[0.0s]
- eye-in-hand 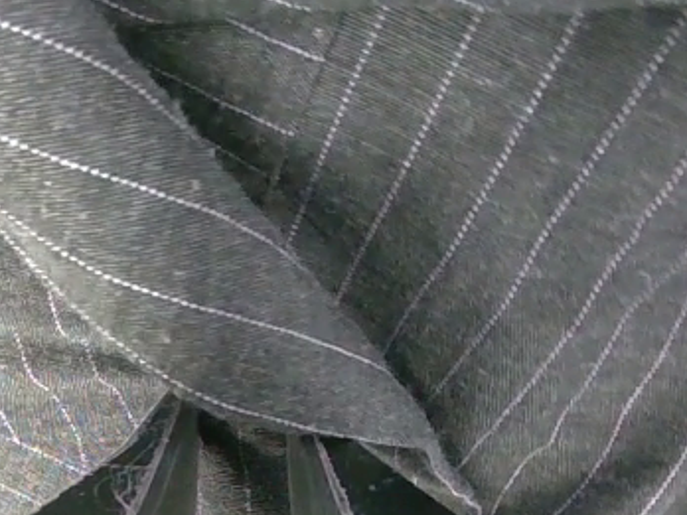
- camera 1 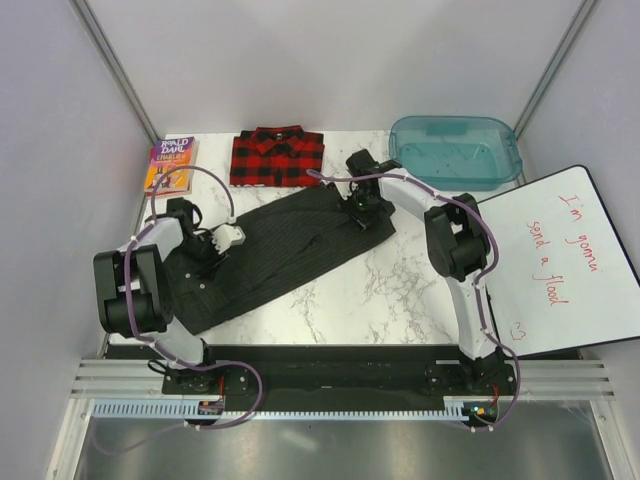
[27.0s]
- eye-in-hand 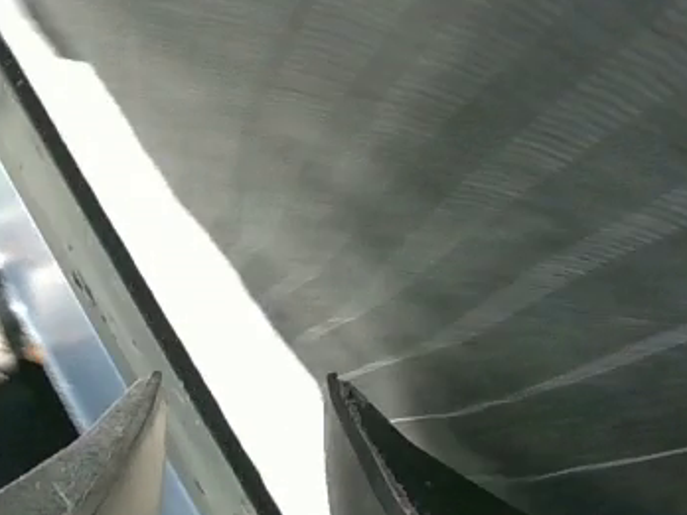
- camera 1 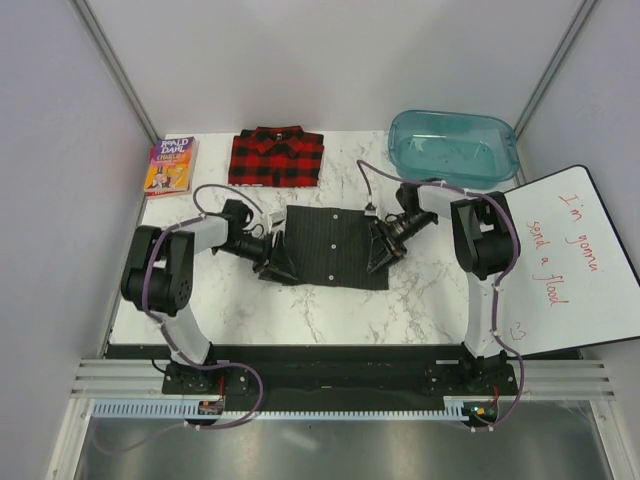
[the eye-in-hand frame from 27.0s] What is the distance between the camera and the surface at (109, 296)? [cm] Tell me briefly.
The z-distance from the camera to the surface at (109, 296) is 38.8 cm.
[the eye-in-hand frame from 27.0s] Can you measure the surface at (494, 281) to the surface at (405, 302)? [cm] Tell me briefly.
The distance of the surface at (494, 281) from the surface at (405, 302) is about 2.6 cm.
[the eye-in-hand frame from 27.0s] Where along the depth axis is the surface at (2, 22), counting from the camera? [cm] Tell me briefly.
The surface at (2, 22) appears at a camera distance of 33.2 cm.
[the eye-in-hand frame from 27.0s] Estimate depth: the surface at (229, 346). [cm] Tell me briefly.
Measured from the camera, the surface at (229, 346) is 26.4 cm away.
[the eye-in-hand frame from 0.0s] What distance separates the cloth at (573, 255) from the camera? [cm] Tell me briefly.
From the lens, the cloth at (573, 255) is about 12.6 cm away.
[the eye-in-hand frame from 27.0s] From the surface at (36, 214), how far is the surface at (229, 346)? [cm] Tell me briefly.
The Euclidean distance from the surface at (36, 214) to the surface at (229, 346) measures 23.9 cm.
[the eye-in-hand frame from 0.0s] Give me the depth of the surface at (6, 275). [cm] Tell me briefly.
The surface at (6, 275) is at a depth of 12.5 cm.
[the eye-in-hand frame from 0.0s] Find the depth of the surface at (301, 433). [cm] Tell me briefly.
The surface at (301, 433) has a depth from the camera of 11.8 cm.
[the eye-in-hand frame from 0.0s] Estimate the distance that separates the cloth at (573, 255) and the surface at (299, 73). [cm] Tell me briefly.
The cloth at (573, 255) and the surface at (299, 73) are 5.1 cm apart.
